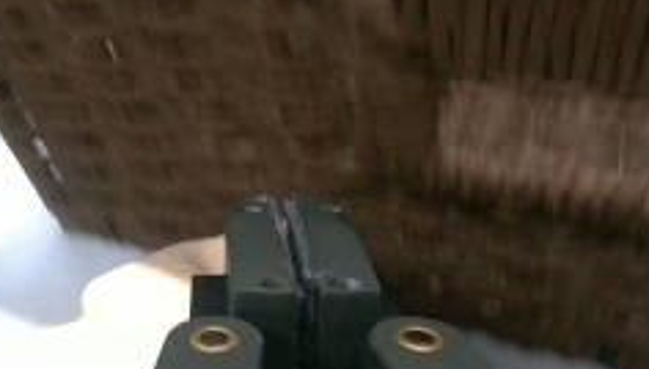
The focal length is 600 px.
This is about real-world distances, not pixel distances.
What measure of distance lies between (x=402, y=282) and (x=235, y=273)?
0.302ft

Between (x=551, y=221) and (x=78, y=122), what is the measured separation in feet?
0.43

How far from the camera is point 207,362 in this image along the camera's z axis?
0.214 feet

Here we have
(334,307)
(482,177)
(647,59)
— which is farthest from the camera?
(482,177)

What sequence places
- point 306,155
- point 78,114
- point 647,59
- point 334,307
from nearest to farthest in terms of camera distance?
point 334,307 < point 647,59 < point 306,155 < point 78,114

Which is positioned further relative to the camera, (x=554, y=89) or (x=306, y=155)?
(x=306, y=155)

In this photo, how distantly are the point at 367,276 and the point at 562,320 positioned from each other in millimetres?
92

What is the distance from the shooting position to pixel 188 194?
0.582 ft

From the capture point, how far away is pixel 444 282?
161 millimetres

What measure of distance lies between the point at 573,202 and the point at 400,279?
5.6 centimetres

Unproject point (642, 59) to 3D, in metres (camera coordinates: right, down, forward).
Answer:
(0.047, -0.018, 0.098)

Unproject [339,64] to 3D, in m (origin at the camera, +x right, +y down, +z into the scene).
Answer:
(0.002, -0.023, 0.120)

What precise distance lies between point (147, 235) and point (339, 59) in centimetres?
11.0

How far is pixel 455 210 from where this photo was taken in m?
0.15

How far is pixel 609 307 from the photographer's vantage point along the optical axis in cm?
14.7

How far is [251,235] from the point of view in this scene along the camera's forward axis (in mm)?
93

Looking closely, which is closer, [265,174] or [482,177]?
[482,177]

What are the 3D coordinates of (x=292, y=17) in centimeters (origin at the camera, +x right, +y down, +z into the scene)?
(-0.6, -3.2, 11.6)

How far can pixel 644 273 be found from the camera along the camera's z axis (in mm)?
137

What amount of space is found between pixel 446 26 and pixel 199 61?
0.06 meters

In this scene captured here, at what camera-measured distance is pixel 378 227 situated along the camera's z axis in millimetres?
158

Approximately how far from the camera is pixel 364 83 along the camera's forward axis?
121mm

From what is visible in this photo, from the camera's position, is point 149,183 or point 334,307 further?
point 149,183
